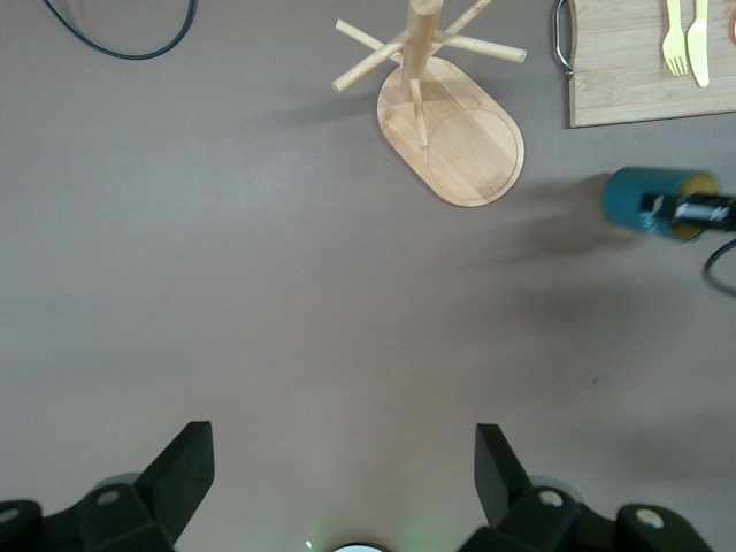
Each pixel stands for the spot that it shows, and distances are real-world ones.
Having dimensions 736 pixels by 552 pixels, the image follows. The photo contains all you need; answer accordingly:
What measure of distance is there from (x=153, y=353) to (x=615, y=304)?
2.255ft

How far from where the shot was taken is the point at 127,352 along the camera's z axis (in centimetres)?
67.7

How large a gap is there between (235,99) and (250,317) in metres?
0.308

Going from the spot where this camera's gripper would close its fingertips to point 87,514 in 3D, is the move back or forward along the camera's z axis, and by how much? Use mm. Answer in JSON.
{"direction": "back", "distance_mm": 64}

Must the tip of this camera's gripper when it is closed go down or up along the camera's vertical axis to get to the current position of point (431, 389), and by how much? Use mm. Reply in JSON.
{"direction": "down", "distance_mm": 100}

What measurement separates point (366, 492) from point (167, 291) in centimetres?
43.7

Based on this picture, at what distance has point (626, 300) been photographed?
0.633 m

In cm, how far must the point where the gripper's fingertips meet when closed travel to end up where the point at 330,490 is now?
60.7

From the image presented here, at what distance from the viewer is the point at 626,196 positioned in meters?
0.538

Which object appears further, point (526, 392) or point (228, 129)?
point (526, 392)

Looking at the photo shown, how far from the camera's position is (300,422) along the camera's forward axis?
2.251ft

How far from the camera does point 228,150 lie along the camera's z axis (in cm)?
61.8

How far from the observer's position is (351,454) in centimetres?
69.2

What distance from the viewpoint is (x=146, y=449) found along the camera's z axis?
704 millimetres

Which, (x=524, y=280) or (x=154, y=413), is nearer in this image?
(x=524, y=280)

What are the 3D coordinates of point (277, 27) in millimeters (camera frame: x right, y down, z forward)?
(-125, -338, 588)

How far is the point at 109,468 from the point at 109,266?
1.090 ft

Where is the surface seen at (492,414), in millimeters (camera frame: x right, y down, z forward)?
(183, 202, 671)

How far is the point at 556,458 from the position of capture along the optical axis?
679 mm

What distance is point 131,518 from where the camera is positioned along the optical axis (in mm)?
99

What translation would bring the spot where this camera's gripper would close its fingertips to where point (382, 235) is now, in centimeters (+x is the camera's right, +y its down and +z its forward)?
(2.5, -12.7, 46.6)

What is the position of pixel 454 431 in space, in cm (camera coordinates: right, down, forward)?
(12.7, 23.0, 67.9)

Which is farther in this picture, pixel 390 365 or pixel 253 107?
pixel 390 365

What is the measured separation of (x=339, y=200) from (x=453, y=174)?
0.160 meters

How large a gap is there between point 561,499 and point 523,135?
1.894 feet
